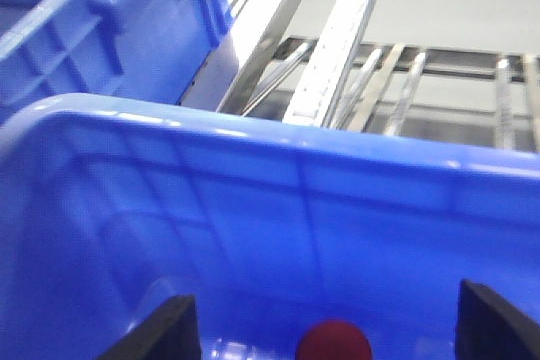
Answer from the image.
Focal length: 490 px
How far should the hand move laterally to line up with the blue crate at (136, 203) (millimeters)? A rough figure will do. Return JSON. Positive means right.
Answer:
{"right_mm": -108}
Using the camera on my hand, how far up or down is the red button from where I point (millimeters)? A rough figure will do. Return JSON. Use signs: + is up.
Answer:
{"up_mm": -87}
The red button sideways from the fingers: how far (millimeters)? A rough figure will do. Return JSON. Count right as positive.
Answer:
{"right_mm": 6}
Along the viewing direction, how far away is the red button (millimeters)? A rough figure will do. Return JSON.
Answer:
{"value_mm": 238}
